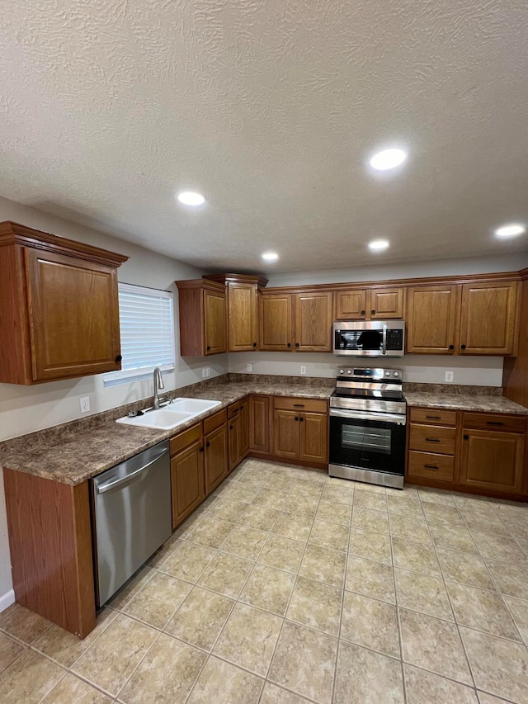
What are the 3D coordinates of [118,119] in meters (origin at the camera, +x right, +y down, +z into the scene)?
(-0.55, -0.88, 1.12)

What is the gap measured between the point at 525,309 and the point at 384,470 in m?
2.11

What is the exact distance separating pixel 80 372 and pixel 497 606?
293 cm

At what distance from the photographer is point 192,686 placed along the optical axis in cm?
137

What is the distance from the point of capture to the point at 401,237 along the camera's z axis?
256cm

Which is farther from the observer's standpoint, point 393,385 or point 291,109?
point 393,385

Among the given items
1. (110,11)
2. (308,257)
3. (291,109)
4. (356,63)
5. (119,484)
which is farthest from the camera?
(308,257)

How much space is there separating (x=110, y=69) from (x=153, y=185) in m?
0.73

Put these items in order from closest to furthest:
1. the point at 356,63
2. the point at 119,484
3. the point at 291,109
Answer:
the point at 356,63 < the point at 291,109 < the point at 119,484

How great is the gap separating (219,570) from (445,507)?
2.11 m

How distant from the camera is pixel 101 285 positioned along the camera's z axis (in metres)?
2.02

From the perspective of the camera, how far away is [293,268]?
12.3ft

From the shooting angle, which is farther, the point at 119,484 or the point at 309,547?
the point at 309,547

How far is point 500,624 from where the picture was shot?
64.9 inches

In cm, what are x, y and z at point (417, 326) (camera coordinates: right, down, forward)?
(171, -28, 328)

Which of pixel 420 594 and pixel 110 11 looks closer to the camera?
pixel 110 11

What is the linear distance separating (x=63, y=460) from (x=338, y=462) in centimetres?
263

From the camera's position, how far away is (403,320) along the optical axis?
10.8 feet

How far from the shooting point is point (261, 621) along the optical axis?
1.67 metres

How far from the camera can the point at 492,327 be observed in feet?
9.97

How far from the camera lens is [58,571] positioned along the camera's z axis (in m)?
1.63

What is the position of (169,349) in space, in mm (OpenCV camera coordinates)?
(-1036, -27, 3238)

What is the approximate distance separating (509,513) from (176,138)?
3.75 meters
